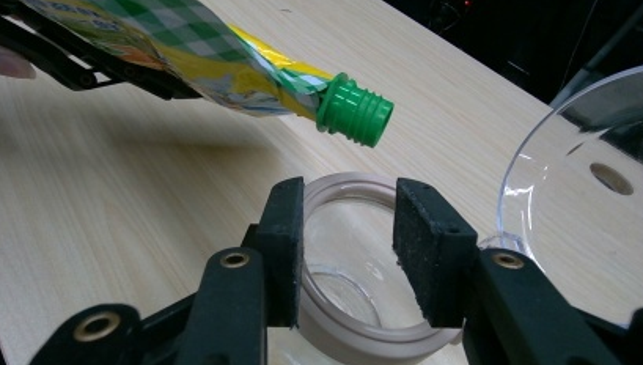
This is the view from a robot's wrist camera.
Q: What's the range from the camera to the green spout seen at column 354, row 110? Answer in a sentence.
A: It's 10.7 cm away.
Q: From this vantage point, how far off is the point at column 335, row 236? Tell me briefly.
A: Roughly 24.5 cm from the viewpoint.
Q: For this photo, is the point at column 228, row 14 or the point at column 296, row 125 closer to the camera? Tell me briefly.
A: Going with the point at column 296, row 125.
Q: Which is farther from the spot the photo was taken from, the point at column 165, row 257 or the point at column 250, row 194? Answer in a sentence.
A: The point at column 250, row 194 is the more distant one.
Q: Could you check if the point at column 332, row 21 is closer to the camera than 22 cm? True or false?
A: False.
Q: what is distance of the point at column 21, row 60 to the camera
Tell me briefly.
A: Somewhere near 17.1 cm.
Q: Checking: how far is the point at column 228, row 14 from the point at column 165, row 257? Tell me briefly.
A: Somewhere around 33.5 cm.
